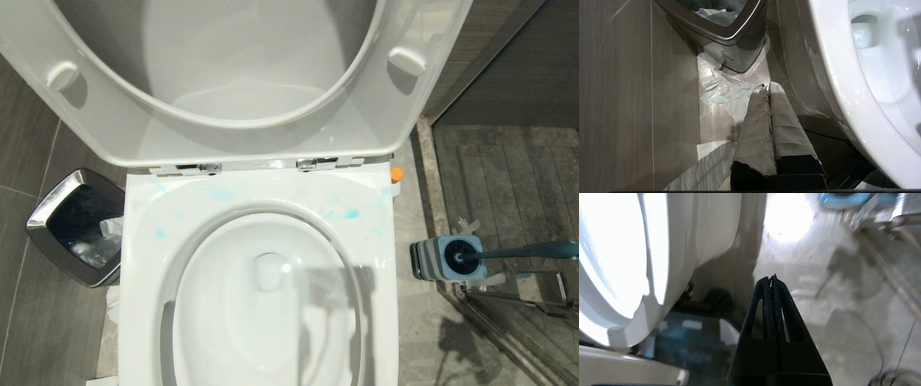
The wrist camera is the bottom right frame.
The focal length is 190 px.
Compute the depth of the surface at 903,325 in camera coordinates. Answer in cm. 58.2 centimetres
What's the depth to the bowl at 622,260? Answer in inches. 19.2 inches
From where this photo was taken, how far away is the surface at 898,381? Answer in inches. 24.7 inches
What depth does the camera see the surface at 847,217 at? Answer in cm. 54.3 centimetres
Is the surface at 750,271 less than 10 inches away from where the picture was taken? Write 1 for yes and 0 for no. 0
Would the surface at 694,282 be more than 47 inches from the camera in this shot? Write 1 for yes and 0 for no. 0
